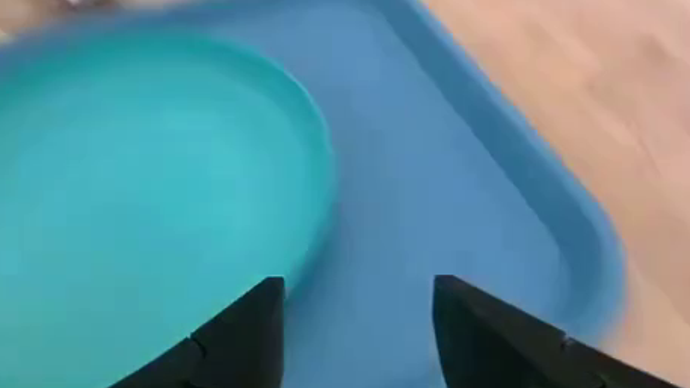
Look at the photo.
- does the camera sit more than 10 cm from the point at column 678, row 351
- yes
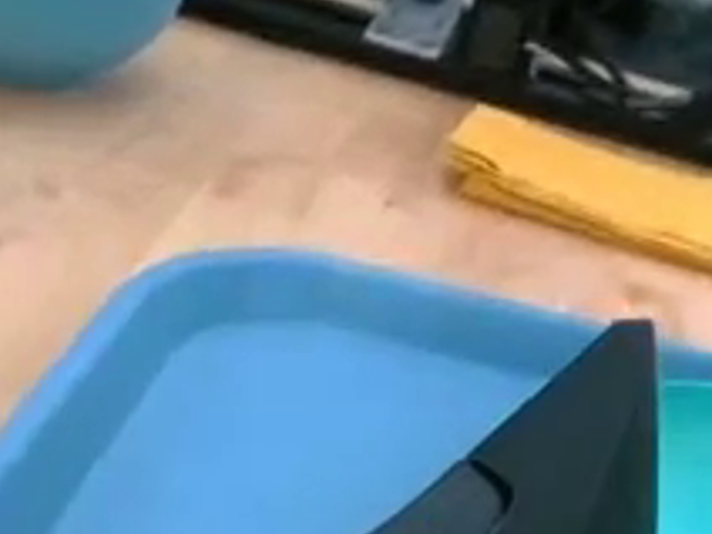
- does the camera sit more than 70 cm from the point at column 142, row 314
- no
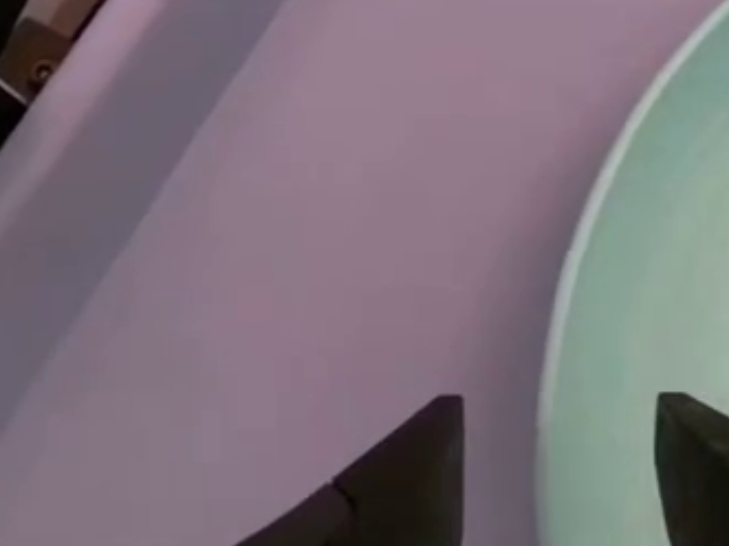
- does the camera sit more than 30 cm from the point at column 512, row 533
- no
